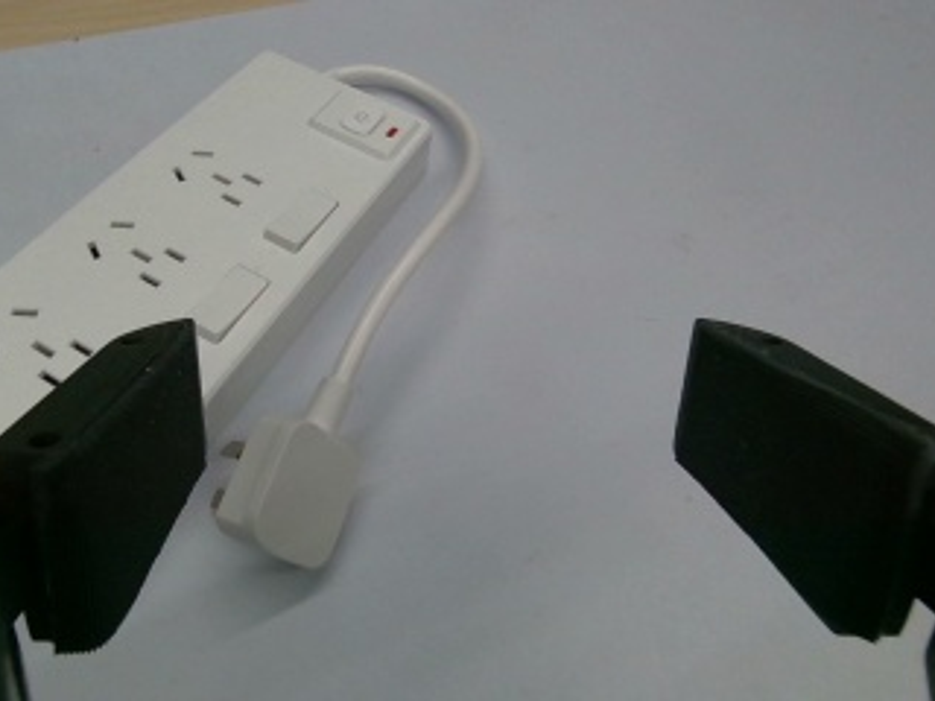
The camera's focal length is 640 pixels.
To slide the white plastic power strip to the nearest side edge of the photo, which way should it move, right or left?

left

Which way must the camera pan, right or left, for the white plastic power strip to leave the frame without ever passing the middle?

right

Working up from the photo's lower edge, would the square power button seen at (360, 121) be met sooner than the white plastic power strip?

no

